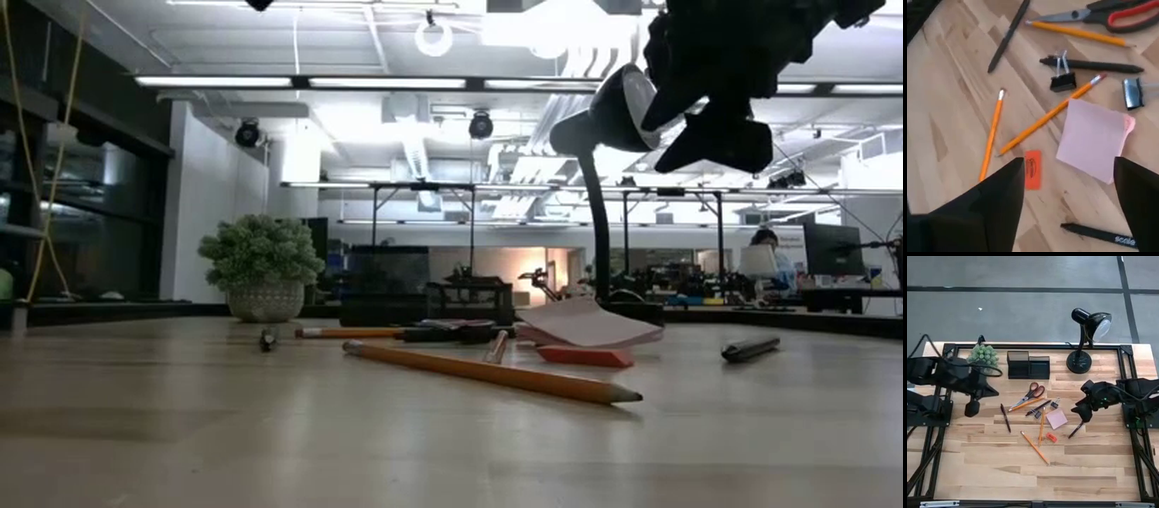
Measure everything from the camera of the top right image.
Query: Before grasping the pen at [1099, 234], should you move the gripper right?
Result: Yes
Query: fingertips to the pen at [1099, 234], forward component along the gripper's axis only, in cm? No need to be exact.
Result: 9 cm
